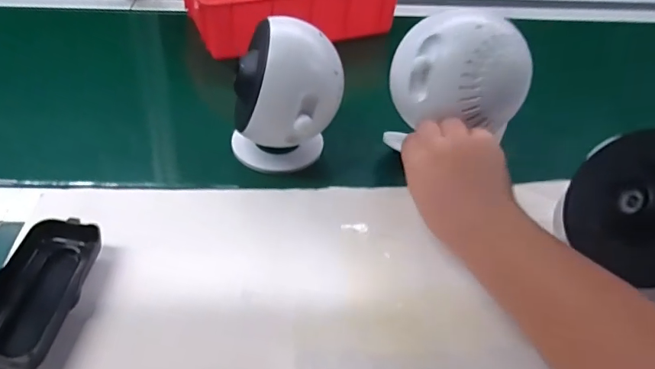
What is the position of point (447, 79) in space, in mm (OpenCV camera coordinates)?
(94, -84, 371)

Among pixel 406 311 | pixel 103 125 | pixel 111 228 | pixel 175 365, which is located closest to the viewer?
pixel 175 365

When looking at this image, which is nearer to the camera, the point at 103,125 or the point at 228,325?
the point at 228,325

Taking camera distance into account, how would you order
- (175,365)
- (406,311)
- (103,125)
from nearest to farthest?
(175,365) → (406,311) → (103,125)

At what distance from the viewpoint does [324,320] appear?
0.322 metres

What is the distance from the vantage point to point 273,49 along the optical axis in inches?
14.16

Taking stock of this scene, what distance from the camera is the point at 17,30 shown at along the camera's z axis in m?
0.756

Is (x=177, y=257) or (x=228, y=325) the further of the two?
(x=177, y=257)

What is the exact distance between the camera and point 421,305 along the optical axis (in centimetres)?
32.4

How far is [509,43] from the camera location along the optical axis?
37.2 centimetres

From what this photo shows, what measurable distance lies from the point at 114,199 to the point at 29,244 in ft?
0.265

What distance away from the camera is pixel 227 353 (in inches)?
11.88

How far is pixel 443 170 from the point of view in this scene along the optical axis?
1.118ft

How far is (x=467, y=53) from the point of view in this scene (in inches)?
14.34

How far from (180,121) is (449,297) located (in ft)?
2.230

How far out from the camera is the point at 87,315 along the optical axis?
30.4cm

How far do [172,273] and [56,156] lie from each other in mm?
751

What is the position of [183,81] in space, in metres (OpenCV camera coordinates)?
(-0.273, -0.195, 0.822)

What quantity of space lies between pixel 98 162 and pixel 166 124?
0.205 meters

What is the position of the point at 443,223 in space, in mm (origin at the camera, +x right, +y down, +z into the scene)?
(81, 27, 339)

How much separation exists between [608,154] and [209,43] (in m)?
0.451

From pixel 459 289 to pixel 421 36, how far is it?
0.206 meters
